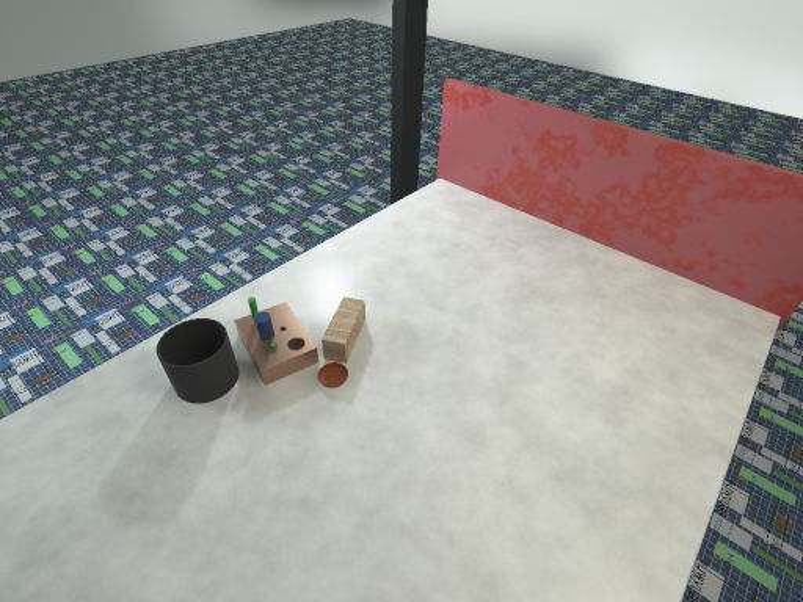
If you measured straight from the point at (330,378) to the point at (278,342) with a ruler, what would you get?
0.10 meters

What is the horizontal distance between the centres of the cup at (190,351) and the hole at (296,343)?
0.15 meters

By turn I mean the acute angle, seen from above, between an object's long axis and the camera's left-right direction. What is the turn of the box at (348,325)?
77°

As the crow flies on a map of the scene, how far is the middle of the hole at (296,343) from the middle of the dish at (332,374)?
0.07 meters

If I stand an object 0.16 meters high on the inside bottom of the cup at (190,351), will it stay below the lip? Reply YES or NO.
NO

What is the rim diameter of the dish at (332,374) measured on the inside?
0.05 meters

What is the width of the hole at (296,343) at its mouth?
0.03 meters

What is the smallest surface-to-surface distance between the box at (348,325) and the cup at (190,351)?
0.14 meters

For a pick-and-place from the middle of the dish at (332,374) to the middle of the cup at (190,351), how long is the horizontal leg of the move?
0.20 meters

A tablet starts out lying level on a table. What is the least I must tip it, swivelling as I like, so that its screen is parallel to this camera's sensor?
48°

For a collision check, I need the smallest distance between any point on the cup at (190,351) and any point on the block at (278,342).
0.02 meters

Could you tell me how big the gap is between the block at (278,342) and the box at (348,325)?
0.01 meters

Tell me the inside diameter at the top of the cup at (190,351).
0.09 meters

